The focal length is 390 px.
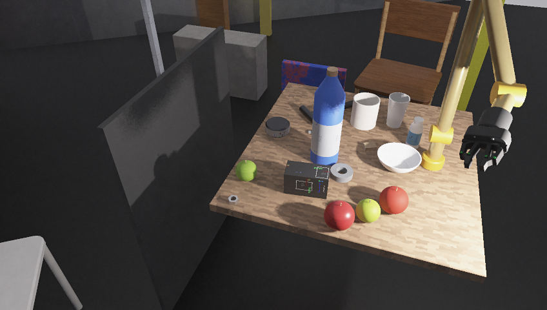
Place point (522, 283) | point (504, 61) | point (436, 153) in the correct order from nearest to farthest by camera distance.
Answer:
1. point (504, 61)
2. point (436, 153)
3. point (522, 283)

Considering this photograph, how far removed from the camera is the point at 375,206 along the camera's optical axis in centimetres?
100.2

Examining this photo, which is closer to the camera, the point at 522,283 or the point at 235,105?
the point at 522,283

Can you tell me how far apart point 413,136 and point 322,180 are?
38.9cm

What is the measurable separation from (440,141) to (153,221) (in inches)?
38.73

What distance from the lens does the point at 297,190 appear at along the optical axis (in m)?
1.101

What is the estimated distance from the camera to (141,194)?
49.90 inches

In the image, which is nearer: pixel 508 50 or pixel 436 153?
pixel 508 50

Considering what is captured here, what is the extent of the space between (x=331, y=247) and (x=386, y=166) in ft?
2.890

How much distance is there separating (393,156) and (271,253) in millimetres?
905

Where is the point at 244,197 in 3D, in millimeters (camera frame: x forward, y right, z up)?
(1106, -84, -122)

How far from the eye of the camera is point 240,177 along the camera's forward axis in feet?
3.710

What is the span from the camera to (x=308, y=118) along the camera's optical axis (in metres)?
1.392

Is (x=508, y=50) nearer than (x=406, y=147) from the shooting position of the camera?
Yes

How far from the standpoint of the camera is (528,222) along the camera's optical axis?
204.1 centimetres

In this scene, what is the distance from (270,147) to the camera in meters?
1.286

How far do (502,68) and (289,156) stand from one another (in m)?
0.630

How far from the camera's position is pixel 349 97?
1.532m

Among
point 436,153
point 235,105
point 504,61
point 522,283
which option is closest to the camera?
point 504,61

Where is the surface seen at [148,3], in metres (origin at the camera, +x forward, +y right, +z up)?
(2.222, -0.719, 0.867)

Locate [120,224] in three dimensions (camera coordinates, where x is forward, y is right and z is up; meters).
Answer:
(2.046, -0.809, -0.366)

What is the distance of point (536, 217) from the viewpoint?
2.065 metres

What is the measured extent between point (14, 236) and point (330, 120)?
5.944 ft
